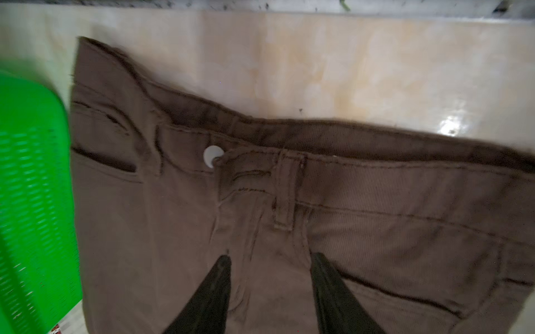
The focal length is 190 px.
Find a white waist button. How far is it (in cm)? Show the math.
Location: (213, 156)
Endpoints: (205, 163), (218, 146)
Span in pixels = √((218 - 205)² + (163 - 146)²) = 21 px
True span ≈ 1.7 cm
Depth = focal length × true span / span in pixels = 190 × 1.7 / 21 = 15.4 cm
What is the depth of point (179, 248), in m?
0.177
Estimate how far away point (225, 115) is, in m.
0.147
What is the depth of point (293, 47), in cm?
12.4
